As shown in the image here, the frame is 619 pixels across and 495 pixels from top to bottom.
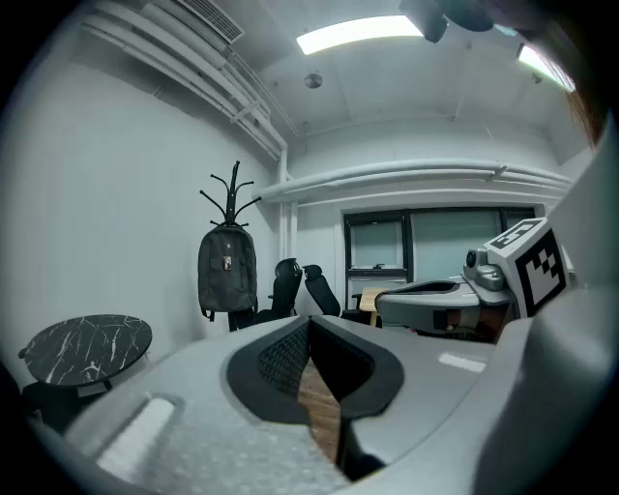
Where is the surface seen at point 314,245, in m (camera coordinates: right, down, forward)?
(0.076, -0.009, 2.063)

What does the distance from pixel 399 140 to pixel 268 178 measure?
2085mm

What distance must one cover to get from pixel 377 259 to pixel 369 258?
0.380 feet

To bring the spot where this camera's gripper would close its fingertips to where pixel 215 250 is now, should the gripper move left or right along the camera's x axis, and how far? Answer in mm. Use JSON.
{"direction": "left", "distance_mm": 499}

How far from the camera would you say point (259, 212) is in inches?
83.01

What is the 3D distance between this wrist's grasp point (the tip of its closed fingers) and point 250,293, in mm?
748

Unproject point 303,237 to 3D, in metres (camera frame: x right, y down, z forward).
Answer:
(-0.091, -0.124, 2.135)

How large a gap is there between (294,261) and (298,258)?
2.359 ft

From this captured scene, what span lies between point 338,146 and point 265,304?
2.59 metres

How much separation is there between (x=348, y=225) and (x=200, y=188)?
1983mm

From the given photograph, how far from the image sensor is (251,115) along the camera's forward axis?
4.445 ft

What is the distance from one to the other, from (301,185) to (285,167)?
1.444ft

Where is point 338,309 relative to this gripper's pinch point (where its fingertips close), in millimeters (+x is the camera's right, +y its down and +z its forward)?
(324, 693, 1487)

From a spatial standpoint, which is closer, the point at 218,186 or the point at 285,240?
the point at 218,186

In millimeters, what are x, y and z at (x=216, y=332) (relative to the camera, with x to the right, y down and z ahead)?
(-1019, 947, 1300)

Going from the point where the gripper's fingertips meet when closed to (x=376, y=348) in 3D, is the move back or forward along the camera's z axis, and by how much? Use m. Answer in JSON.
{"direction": "back", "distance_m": 0.056}

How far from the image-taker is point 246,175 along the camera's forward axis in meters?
1.84

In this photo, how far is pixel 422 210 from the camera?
1.74 m

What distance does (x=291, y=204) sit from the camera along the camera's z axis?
6.863ft

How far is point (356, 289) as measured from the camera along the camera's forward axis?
2115 mm

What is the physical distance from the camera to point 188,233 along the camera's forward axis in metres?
1.14

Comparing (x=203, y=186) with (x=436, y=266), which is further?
(x=436, y=266)

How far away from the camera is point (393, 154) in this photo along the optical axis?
1584 mm

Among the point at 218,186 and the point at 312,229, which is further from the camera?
the point at 312,229

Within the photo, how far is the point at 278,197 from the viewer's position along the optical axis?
200.3 centimetres
